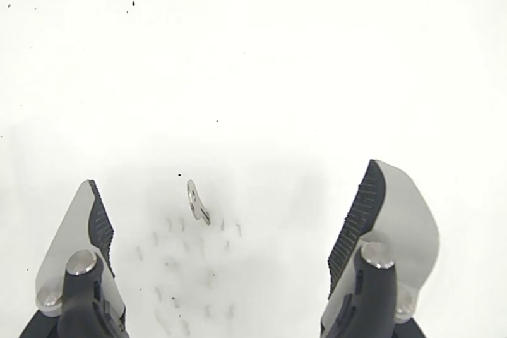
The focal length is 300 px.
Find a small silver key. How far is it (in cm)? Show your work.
Position in the image: (197, 200)
Edges: (187, 185), (205, 224)
Apparent size = sqrt((205 - 187)^2 + (224 - 185)^2) = 43 px
Real size: about 2.2 cm
Depth = focal length * real size / apparent size = 300 * 2.2 / 43 = 15.3 cm
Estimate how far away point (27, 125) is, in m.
0.166
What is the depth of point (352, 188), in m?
0.155
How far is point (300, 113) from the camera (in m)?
0.157
